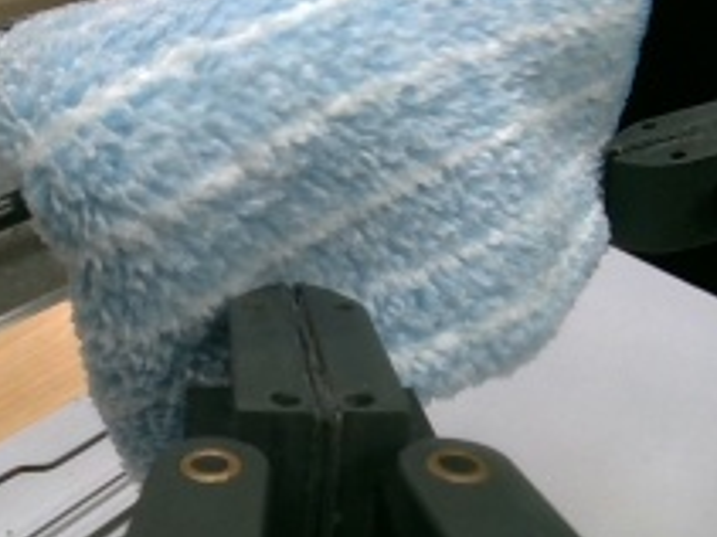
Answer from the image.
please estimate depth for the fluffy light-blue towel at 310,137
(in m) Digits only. 0.119
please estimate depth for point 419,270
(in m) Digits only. 0.120
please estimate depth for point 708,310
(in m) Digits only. 0.562
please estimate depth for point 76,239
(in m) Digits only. 0.106
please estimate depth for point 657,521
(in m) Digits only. 0.403
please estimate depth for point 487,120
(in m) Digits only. 0.135
